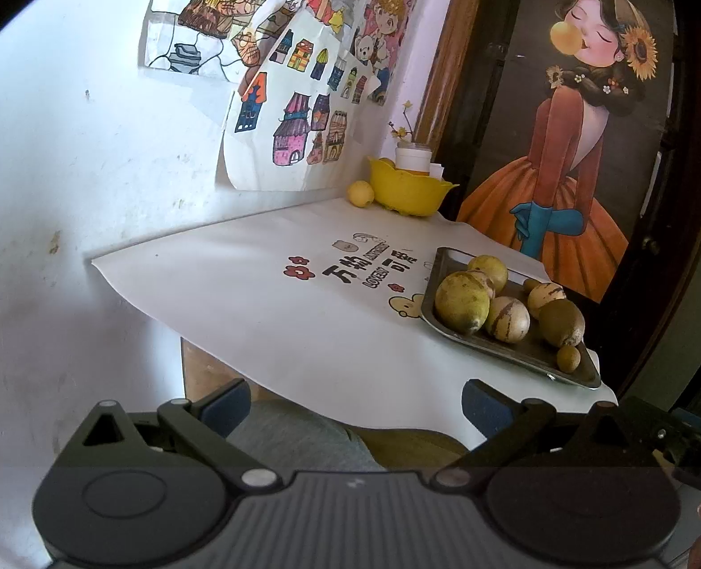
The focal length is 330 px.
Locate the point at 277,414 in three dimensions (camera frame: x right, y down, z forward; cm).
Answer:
(-4.1, 7.2, 17.1)

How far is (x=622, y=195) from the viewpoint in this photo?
77.5 centimetres

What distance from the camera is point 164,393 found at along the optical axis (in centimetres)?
37.4

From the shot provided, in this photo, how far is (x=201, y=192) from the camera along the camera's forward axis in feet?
1.118

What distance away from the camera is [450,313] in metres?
0.279

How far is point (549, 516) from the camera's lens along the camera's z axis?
38 millimetres

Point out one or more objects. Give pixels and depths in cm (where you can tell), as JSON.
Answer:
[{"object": "white wall", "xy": [85, 149]}, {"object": "bowl", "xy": [409, 191], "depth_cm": 67.3}]

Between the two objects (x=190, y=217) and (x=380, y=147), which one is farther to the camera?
(x=380, y=147)

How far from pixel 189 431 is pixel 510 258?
704 millimetres

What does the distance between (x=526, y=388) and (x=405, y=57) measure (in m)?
0.814

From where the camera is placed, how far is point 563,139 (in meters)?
0.807

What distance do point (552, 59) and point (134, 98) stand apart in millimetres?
1123

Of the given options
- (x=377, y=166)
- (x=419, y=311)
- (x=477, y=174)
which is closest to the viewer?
(x=419, y=311)

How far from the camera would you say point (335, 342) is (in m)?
0.238

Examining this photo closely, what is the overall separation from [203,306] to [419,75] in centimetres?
81.4

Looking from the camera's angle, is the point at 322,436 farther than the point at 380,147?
No

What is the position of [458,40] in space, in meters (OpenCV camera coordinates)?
(0.276, -0.643, 0.657)

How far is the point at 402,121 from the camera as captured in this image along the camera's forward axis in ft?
2.523
